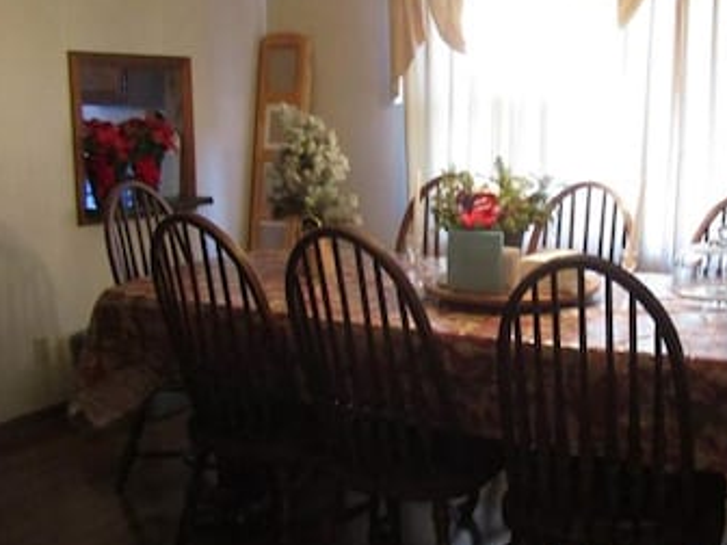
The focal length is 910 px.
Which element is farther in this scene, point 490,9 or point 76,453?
point 76,453

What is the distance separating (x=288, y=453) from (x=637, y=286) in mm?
1152

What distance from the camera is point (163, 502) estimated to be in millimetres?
3195

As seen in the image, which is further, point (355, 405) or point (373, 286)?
point (373, 286)

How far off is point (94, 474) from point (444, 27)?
2.44 metres

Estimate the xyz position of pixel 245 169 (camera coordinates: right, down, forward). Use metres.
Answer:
(-0.61, -0.54, 4.87)

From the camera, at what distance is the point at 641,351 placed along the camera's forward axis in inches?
78.0

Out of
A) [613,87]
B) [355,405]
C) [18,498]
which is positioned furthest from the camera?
[613,87]

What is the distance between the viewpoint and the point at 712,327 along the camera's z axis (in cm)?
212

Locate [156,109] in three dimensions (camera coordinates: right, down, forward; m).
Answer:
(-0.96, -0.77, 4.42)

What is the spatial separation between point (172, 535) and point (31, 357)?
1.39 metres

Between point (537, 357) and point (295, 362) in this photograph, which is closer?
point (537, 357)

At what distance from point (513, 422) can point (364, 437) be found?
459 mm

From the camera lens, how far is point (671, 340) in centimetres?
174

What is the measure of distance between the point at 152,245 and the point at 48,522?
3.77ft

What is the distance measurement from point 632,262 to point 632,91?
1.05 m

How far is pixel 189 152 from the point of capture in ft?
14.8

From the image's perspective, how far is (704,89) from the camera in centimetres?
368

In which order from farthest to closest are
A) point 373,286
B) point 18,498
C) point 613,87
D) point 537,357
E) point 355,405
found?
point 613,87, point 18,498, point 373,286, point 355,405, point 537,357

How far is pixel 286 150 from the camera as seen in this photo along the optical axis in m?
2.81

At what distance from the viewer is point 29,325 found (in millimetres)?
3974

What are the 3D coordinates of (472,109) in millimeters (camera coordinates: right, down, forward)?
(520, -774, 4268)

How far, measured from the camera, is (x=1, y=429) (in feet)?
12.7
